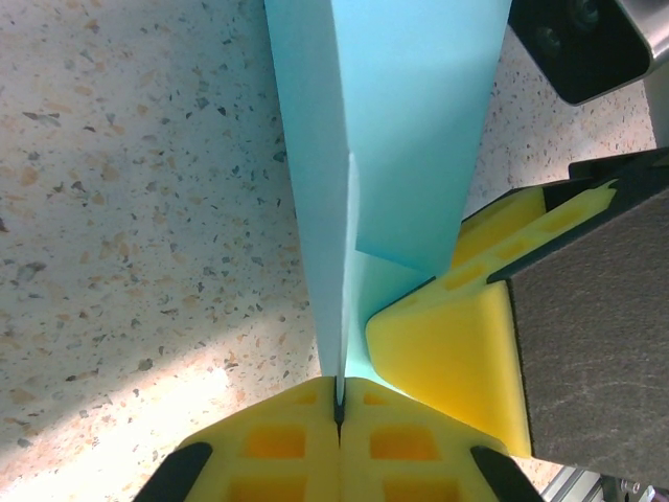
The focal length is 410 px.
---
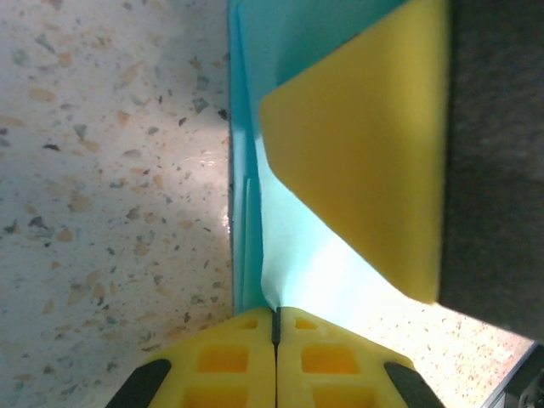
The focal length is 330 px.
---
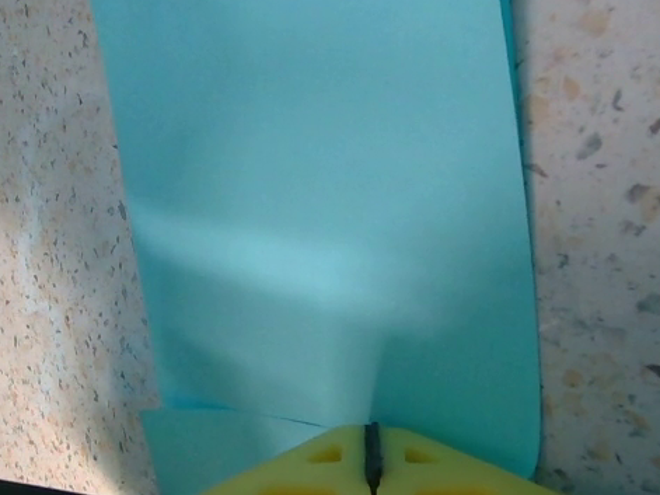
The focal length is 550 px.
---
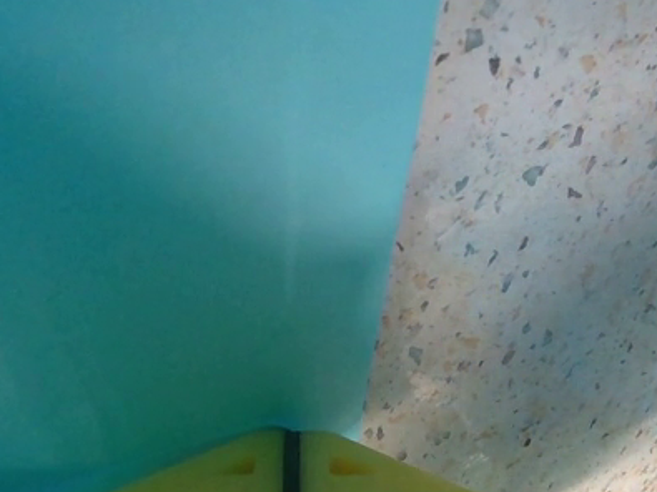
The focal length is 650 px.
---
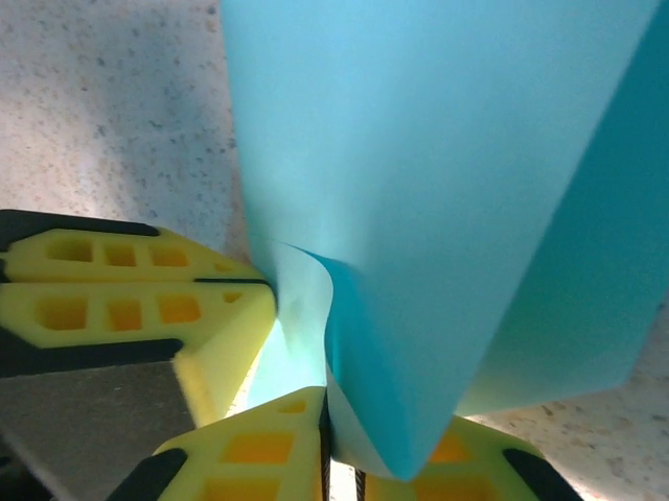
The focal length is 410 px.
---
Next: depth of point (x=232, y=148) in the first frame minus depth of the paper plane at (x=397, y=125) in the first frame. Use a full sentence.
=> The additional distance from the camera to point (x=232, y=148) in the first frame, beyond the paper plane at (x=397, y=125) in the first frame, is 1 inch.
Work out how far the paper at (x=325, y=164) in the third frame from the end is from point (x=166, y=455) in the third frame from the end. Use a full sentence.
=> In the real scene, the paper at (x=325, y=164) in the third frame from the end and point (x=166, y=455) in the third frame from the end are separated by 4 inches, point to point.
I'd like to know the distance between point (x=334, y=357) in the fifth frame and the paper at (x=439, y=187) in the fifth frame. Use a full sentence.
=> A straight line from point (x=334, y=357) in the fifth frame to the paper at (x=439, y=187) in the fifth frame would be 2 inches long.
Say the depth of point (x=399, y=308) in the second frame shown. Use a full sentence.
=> The scene depth at point (x=399, y=308) in the second frame shown is 5 inches.
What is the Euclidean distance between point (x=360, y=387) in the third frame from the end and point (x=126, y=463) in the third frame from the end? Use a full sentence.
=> A straight line from point (x=360, y=387) in the third frame from the end to point (x=126, y=463) in the third frame from the end would be 4 inches long.
